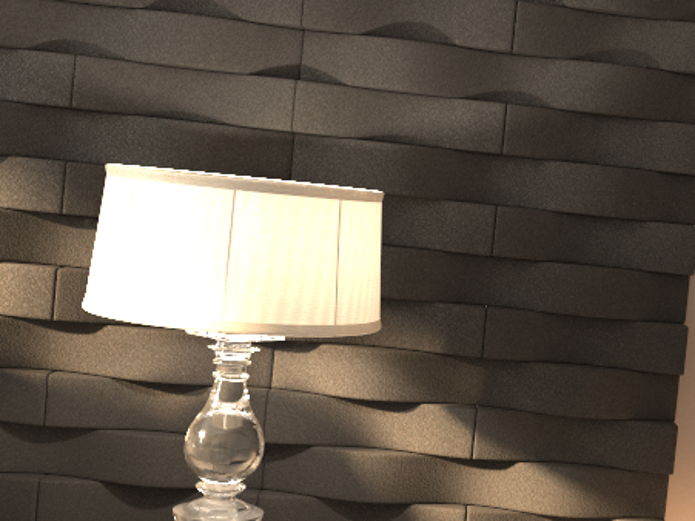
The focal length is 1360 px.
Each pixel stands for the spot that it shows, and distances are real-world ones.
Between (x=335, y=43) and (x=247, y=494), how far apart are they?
2.89 ft

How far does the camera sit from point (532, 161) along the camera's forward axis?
2.65 metres

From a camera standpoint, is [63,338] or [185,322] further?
[63,338]

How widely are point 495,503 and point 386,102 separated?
82 cm

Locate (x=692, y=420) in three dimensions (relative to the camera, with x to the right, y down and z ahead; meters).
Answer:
(0.70, 0.33, 2.71)

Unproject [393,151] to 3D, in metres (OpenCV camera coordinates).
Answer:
(0.09, -0.21, 2.64)

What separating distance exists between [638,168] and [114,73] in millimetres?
1003

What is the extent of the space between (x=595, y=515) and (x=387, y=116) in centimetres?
88

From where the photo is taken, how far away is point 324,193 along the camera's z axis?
211 centimetres

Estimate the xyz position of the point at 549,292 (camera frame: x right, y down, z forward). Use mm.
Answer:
(389, 62, 2639)

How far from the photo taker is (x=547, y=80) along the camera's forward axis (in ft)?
8.64

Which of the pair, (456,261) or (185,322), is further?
(456,261)

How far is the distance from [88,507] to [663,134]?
1311 mm

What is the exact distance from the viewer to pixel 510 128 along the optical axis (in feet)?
8.59

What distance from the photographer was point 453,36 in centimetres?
264

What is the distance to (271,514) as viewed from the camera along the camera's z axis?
270 centimetres

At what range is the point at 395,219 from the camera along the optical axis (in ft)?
8.80

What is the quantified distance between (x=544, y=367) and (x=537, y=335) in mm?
65

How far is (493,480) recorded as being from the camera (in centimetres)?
269

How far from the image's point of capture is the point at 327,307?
6.97ft
